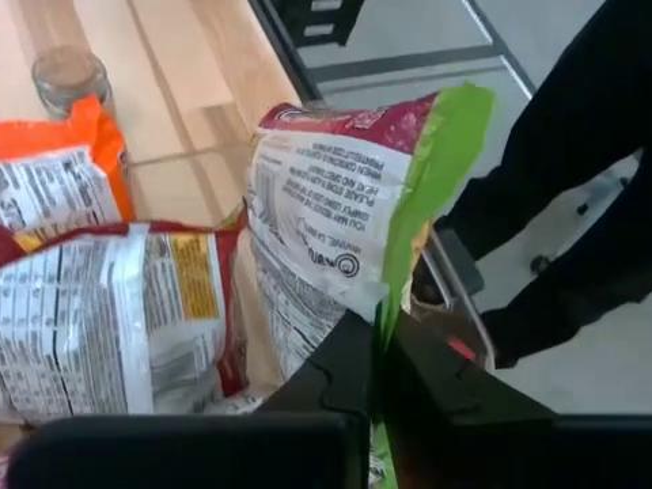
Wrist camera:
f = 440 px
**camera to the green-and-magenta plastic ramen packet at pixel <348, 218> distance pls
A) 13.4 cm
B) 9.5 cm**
B) 9.5 cm

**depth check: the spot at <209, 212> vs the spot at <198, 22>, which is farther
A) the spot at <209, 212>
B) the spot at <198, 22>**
B) the spot at <198, 22>

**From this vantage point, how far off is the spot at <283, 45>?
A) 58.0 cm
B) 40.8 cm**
B) 40.8 cm

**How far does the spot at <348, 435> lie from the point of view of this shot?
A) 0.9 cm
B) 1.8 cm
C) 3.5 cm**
C) 3.5 cm

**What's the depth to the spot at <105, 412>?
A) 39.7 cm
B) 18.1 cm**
B) 18.1 cm

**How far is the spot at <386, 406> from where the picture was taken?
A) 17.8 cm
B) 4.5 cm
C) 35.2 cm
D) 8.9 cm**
D) 8.9 cm

